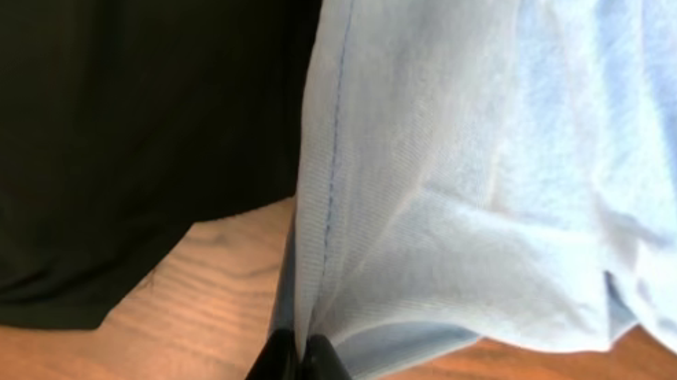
[INFO] the spot at pixel x=396, y=364 depth (from camera): 257 millimetres.
[INFO] the spot at pixel x=475, y=179 camera depth: 250 millimetres.
[INFO] range the spot at pixel x=192, y=188 to the spot at pixel x=475, y=179: 152 millimetres.
[INFO] the spot at pixel x=560, y=242 to the spot at pixel x=140, y=365 dist: 260 millimetres.
[INFO] the spot at pixel x=511, y=375 z distance from camera: 276 millimetres.
